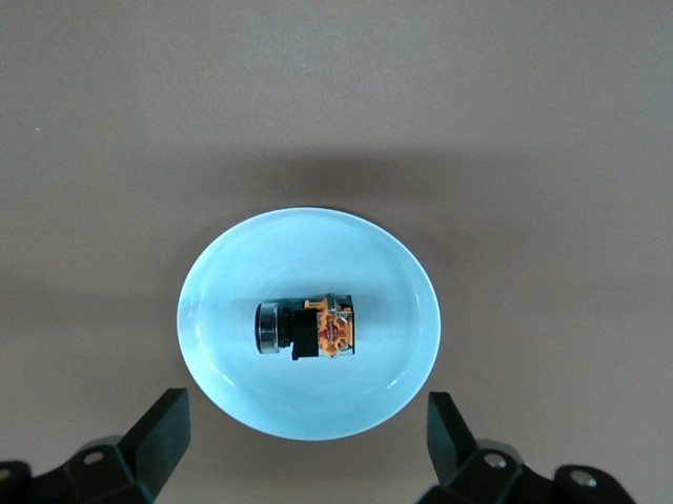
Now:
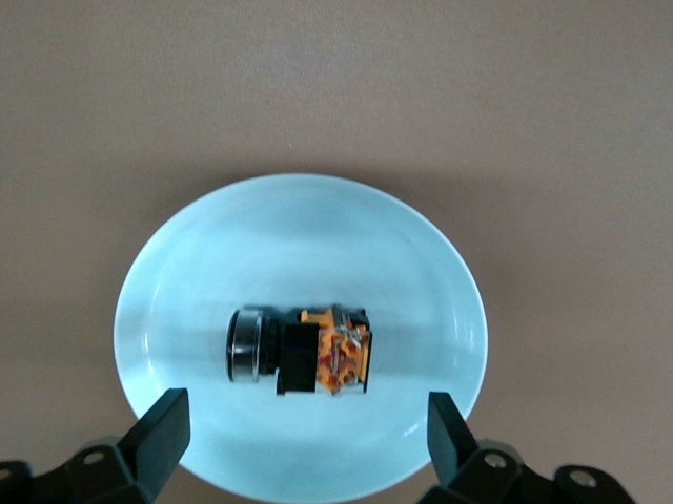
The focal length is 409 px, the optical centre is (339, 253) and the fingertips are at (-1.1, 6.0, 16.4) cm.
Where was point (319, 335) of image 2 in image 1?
[317, 316]
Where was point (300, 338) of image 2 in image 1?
[305, 319]
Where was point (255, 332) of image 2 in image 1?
[273, 318]
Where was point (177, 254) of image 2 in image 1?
[215, 267]
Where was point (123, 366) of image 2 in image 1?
[184, 348]
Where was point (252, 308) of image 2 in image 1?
[270, 301]
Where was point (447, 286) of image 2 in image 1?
[407, 273]
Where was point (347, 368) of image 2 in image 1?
[339, 337]
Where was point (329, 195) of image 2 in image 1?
[317, 218]
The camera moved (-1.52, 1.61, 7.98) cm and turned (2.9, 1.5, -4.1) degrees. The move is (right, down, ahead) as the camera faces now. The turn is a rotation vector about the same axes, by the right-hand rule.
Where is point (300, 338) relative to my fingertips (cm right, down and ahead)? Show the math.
Match in image 1: (305, 319)
Lens distortion: small
Without the rotation = (305, 319) rotated by (-2.9, -1.5, 4.1) degrees = (288, 338)
Parallax in x = 288 - 300 = -12 px
Pixels from centre = 288 - 339 = -51 px
Depth = (focal length * move right - pixels from centre * move ahead) / parallax = (409 * (-1.52) - (-51) * 7.98) / (-12) = (-621.68 - (-406.98)) / (-12) = -214.7 / (-12) = 17.9 cm
Right of the camera = (x - centre x) * depth / focal length = (300 - 339) * 17.9 / 409 = -1.7 cm
Down from the camera = (y - centre y) * depth / focal length = (338 - 253) * 17.9 / 409 = 3.7 cm
From the fingertips = (right, down, depth) - fingertips = (-1.7, 3.7, 17.9) - (-1.1, 6.0, 16.4) = (-0.6, -2.3, 1.5) cm
Between the fingers? no
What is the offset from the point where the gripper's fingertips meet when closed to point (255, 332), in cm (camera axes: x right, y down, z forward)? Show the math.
Match in image 1: (273, 318)
Lens distortion: small
Without the rotation = (273, 318) rotated by (-2.9, -1.5, 4.1) degrees = (256, 334)
Parallax in y = 334 - 332 = 2 px, too small to triangulate
Estimated depth ≈ 19.0 cm
Right of the camera = (x - centre x) * depth / focal length = (255 - 339) * 19.0 / 409 = -3.9 cm
Down from the camera = (y - centre y) * depth / focal length = (332 - 253) * 19.0 / 409 = 3.7 cm
From the fingertips = (right, down, depth) - fingertips = (-3.9, 3.7, 19.0) - (-1.1, 6.0, 16.4) = (-2.8, -2.3, 2.6) cm
Between the fingers? no
